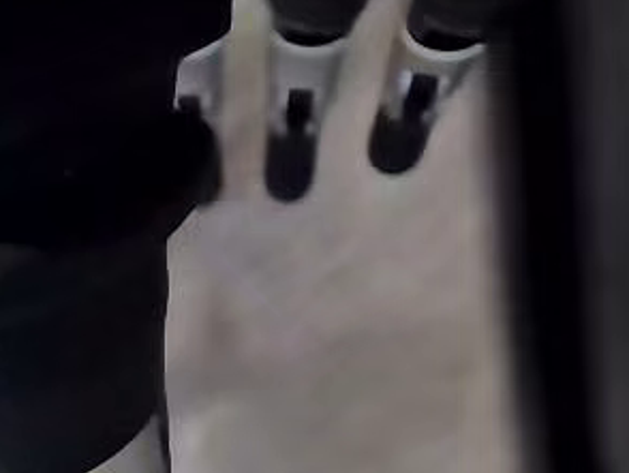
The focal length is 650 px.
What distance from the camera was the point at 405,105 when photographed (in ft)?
0.498

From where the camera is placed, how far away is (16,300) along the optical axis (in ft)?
0.199

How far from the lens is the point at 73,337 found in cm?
6.9

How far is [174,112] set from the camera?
70 millimetres

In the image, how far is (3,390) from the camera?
0.068 metres

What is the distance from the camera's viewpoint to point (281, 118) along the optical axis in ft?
0.639

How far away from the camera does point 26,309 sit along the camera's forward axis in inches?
2.44

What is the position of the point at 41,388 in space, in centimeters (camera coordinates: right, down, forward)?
(-3.1, 1.7, 7.0)

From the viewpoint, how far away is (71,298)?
0.212 feet

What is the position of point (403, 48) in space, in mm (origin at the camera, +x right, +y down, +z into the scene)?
(18, -39, 135)

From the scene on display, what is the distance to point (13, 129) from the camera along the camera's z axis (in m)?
0.054
